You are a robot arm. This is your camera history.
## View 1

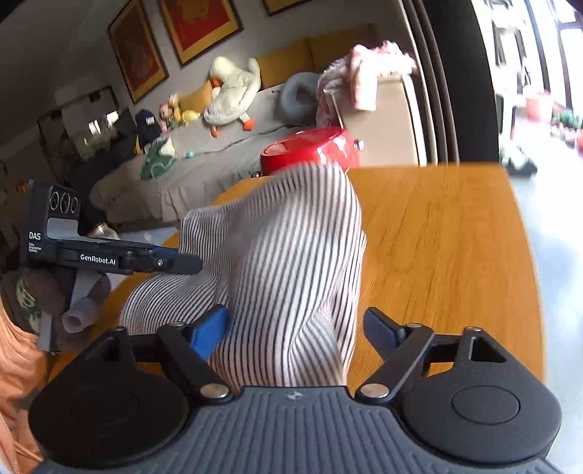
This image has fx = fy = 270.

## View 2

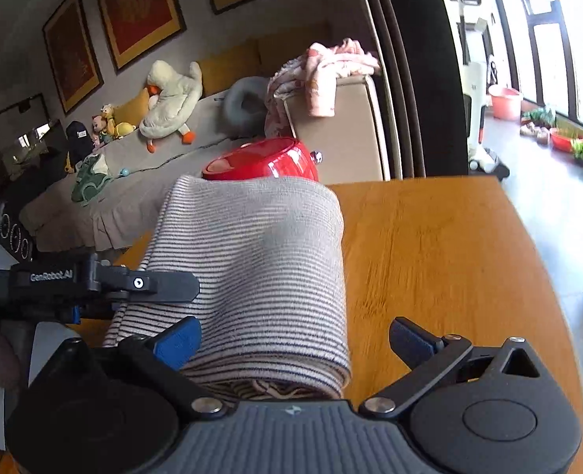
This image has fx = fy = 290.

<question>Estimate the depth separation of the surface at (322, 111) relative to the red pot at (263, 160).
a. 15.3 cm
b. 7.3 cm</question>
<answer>a</answer>
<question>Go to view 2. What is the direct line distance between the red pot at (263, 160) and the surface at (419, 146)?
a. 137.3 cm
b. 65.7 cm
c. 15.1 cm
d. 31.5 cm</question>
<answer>b</answer>
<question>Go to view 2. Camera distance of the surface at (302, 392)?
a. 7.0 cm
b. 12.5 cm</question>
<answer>b</answer>
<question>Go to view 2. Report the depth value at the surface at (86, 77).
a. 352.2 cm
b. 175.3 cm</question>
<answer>b</answer>
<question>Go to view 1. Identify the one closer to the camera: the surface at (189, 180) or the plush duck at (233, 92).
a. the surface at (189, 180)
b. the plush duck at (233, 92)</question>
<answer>a</answer>
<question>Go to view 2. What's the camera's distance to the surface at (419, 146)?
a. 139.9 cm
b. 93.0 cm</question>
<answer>b</answer>
